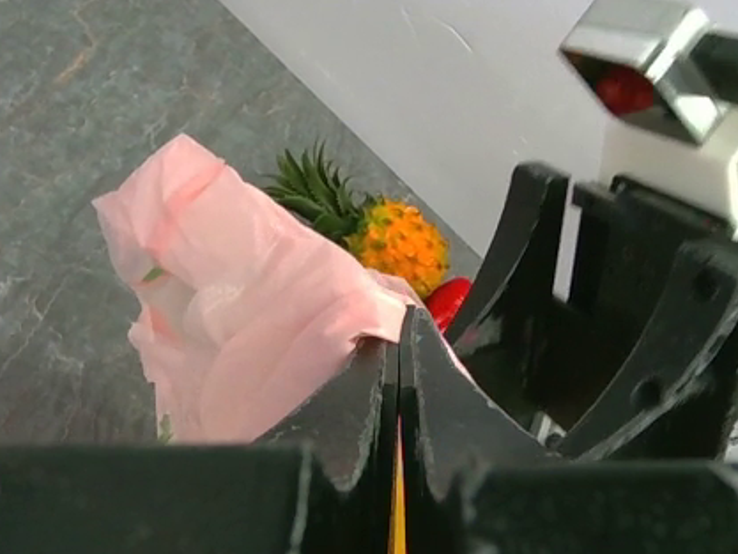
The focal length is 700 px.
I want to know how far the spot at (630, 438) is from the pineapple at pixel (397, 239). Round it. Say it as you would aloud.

forty-four centimetres

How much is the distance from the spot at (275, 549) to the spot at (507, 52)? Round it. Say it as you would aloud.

eighty centimetres

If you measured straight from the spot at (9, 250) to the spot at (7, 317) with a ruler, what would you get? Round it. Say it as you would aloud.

six centimetres

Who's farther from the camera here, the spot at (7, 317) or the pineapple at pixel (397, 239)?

the pineapple at pixel (397, 239)

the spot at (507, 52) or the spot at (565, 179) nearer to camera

the spot at (565, 179)

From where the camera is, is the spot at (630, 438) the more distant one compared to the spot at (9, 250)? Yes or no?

no

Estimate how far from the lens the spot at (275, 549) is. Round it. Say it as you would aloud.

three centimetres

